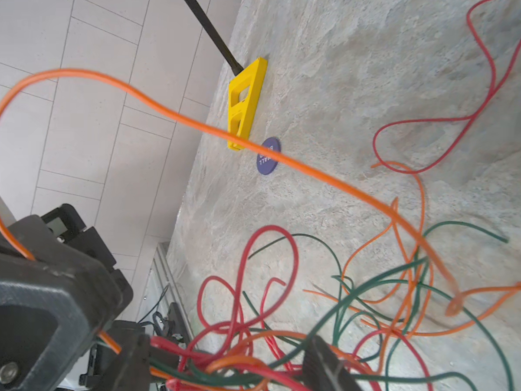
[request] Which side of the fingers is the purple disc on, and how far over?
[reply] right by 53 millimeters
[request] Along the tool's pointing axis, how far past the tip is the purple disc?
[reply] around 310 millimeters
